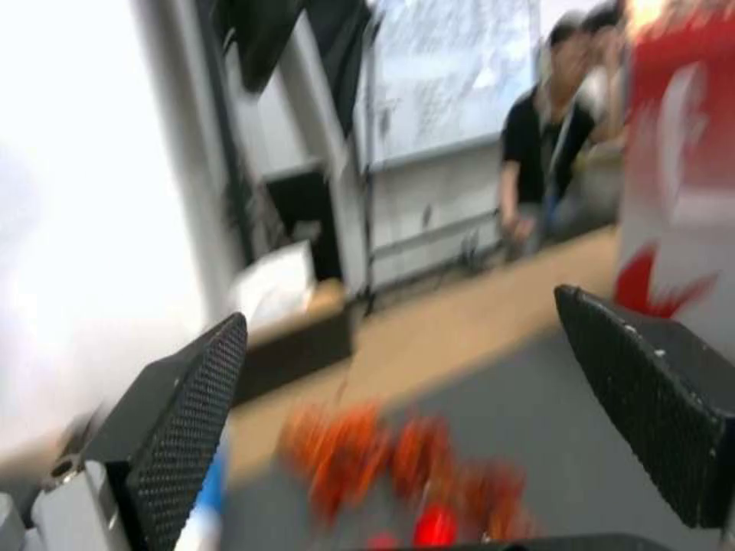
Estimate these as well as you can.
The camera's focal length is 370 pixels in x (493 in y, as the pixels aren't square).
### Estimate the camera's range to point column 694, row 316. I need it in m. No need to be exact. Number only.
0.47

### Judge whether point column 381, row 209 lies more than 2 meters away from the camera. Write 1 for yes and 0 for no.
1

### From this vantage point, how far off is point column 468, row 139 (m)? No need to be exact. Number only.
2.79

